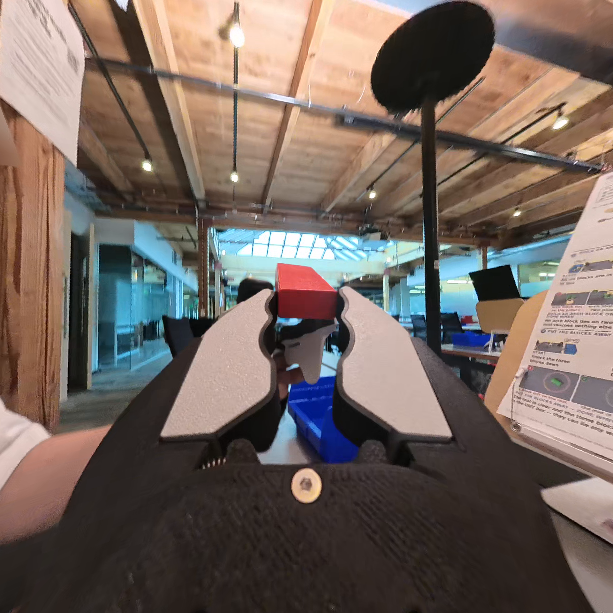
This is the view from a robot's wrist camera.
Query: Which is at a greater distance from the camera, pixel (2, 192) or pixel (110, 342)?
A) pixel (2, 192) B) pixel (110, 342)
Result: B) pixel (110, 342)
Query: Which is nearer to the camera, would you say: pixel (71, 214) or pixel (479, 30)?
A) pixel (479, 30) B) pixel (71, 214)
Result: A) pixel (479, 30)
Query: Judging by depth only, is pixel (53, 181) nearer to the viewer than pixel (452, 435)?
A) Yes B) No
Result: B) No
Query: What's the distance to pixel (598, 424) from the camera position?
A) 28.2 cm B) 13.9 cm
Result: A) 28.2 cm
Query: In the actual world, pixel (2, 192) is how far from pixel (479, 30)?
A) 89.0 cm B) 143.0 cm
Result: B) 143.0 cm
